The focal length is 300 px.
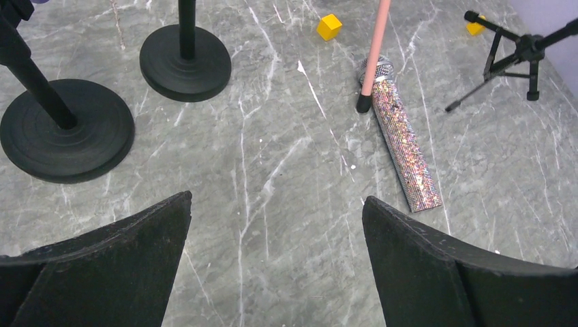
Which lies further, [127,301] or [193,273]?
[193,273]

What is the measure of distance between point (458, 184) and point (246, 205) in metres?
0.320

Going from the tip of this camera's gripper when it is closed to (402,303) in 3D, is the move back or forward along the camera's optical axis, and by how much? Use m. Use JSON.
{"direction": "back", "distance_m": 0.052}

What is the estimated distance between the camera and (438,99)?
49.2 cm

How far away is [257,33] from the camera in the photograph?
16.86 inches

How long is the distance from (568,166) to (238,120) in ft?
1.959

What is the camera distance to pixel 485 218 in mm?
431

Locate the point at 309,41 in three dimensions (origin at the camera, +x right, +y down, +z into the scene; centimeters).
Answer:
(3.3, -19.2, 45.3)

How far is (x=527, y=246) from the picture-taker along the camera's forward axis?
17.12 inches

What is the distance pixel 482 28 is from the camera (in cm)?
58.9

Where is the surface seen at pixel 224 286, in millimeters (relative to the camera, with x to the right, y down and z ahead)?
(-65, 124, 299)

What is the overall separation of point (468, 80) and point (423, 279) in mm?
569

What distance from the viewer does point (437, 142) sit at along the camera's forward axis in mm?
456

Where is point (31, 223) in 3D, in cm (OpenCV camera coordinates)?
(-23.9, 5.4, 27.1)

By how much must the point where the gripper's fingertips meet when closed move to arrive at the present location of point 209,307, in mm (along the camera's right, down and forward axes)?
(-72, 123, 140)

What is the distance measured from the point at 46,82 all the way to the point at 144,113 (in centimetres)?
10.3

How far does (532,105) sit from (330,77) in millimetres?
432

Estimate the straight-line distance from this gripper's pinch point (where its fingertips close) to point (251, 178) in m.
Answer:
0.203

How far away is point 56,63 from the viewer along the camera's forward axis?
1.079ft

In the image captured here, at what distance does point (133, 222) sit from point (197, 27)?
352mm

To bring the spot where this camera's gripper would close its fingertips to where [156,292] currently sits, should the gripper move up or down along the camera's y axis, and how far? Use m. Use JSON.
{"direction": "down", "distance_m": 0.031}

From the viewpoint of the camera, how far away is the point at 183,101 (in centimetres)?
35.6

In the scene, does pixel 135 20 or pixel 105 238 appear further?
pixel 135 20

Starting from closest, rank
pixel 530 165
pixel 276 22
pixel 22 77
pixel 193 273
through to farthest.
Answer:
pixel 22 77 → pixel 193 273 → pixel 276 22 → pixel 530 165

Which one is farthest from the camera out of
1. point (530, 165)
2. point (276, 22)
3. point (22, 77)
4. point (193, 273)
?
point (530, 165)

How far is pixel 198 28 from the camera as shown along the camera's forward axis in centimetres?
38.3
